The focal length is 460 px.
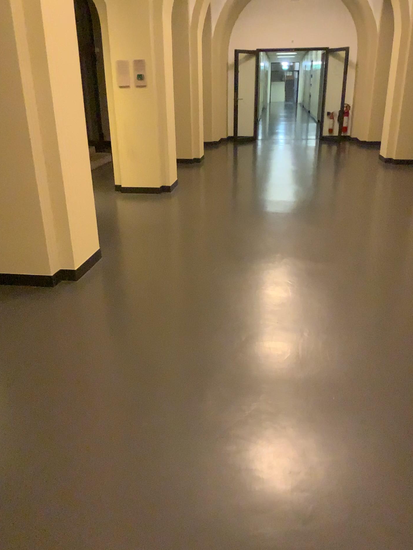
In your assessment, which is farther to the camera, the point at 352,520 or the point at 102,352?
the point at 102,352

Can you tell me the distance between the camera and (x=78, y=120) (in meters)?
3.54

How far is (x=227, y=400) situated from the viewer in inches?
87.7

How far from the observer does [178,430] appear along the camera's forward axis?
2.03m

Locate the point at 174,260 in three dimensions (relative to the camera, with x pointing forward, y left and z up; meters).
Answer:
(3.97, 0.27, 0.13)

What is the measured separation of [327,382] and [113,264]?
85.6 inches

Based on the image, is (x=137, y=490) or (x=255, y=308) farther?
(x=255, y=308)

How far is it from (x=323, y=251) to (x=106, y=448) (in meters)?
2.81

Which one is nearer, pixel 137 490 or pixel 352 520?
pixel 352 520

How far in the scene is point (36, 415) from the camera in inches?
83.9

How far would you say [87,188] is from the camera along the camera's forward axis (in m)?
3.73

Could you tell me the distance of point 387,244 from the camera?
4.26 metres

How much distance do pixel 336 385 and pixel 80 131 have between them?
2.63 m

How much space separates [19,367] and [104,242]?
209cm

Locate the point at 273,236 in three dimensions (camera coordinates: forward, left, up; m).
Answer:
(4.55, -0.66, 0.38)

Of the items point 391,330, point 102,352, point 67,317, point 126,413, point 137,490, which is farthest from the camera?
point 67,317

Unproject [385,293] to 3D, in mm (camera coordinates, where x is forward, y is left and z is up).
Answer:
(3321, -1278, -130)

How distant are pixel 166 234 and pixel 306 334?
88.2 inches

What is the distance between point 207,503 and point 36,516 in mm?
603

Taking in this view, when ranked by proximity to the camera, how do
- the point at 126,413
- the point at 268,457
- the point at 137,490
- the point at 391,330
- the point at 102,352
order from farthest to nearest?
1. the point at 391,330
2. the point at 102,352
3. the point at 126,413
4. the point at 268,457
5. the point at 137,490

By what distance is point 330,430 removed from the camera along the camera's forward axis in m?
2.02

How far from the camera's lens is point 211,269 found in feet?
12.4

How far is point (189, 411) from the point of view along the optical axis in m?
2.16
